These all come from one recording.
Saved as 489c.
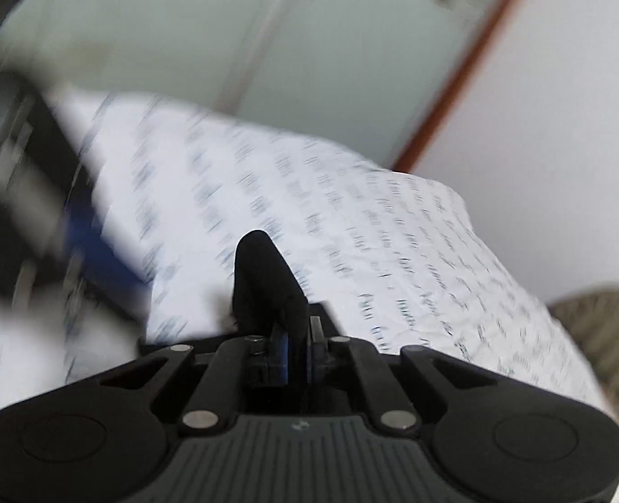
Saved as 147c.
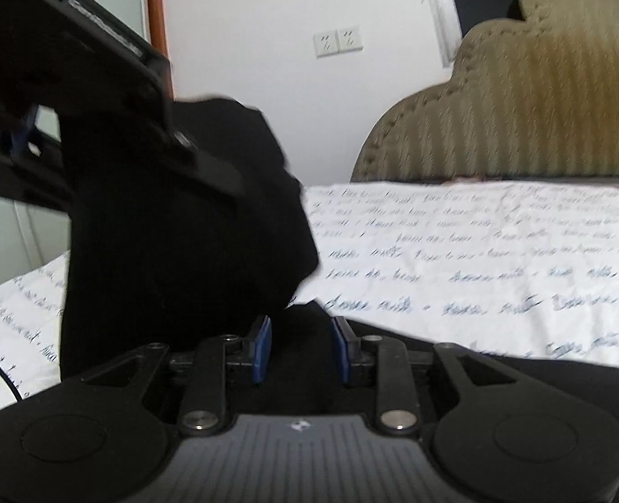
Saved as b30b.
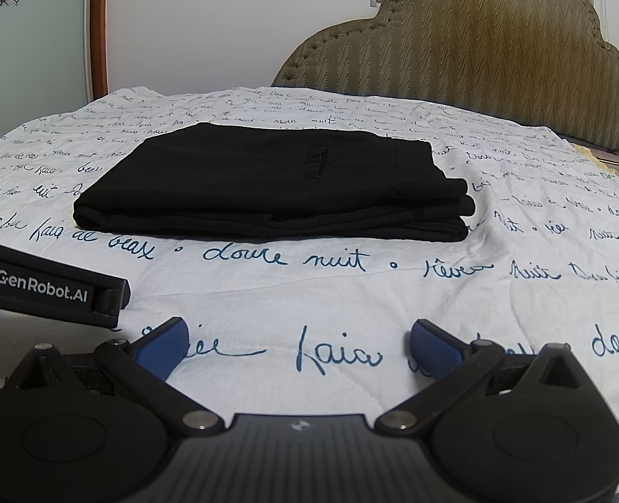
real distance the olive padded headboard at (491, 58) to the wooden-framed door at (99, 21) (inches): 66
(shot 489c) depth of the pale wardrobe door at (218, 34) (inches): 26
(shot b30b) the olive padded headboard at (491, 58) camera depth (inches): 41
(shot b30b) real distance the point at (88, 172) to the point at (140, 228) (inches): 6
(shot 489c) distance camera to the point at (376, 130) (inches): 46
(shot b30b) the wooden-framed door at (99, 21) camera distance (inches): 38
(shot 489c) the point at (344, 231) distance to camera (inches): 17
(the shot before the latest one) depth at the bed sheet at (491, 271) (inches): 14
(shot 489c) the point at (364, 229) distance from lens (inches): 18
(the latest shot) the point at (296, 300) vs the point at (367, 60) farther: point at (367, 60)
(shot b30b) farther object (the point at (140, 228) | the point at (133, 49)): point at (133, 49)
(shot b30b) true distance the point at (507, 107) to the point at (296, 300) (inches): 58
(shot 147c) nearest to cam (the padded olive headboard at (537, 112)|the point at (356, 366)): point at (356, 366)
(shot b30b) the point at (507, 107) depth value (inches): 46
